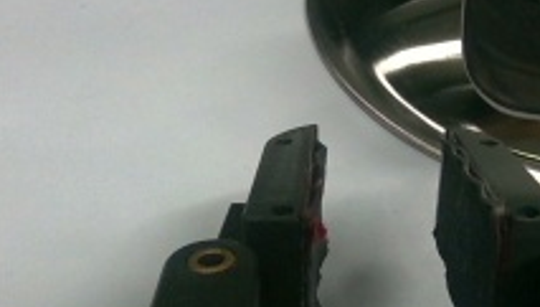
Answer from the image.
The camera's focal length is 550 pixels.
**In this photo, does the spot at column 196, row 39 lie less than 0.3 m from the point the shot was taken from? (Y/N)**
Y

**Is the spot at column 160, row 97 more in the foreground than the spot at column 389, row 300? (Y/N)**
N

**Determine whether the dish located at column 389, row 16 is located at a distance greater than 0.1 m from the camera. (Y/N)**
Y

